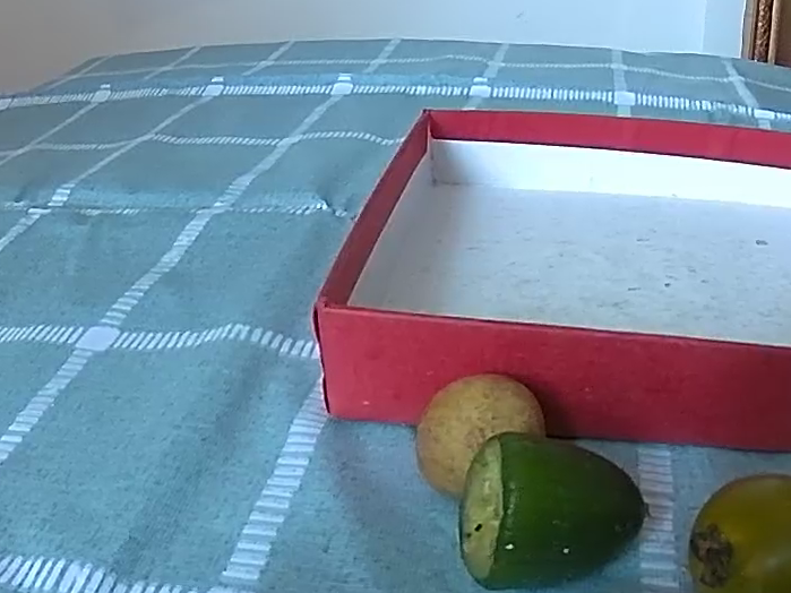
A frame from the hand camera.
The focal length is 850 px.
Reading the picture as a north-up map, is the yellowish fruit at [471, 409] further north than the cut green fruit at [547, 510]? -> yes
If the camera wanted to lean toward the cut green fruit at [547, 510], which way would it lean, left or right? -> right
